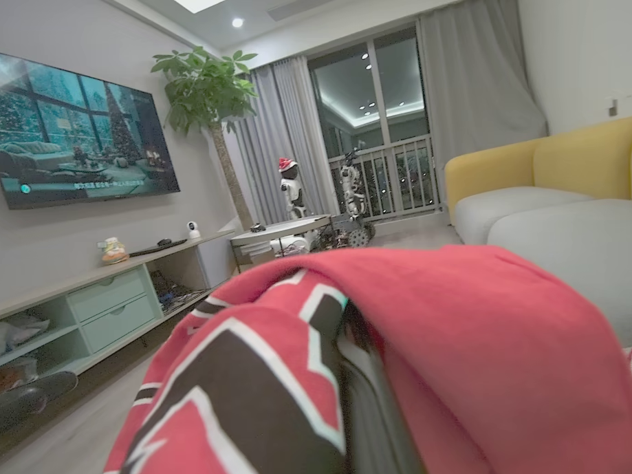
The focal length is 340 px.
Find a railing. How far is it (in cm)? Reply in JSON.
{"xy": [400, 186], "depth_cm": 382.4}
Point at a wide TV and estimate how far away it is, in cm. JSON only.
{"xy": [70, 124], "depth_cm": 183.2}
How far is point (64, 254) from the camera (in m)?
1.734
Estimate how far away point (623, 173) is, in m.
1.432
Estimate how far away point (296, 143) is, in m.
3.771
